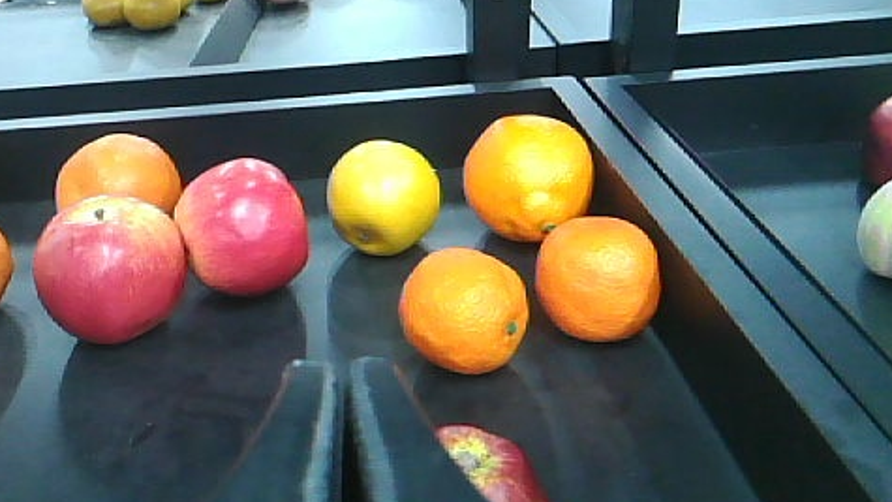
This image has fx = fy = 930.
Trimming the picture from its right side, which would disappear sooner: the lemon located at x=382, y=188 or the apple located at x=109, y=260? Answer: the lemon
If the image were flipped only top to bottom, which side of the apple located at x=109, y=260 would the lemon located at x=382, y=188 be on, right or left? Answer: right
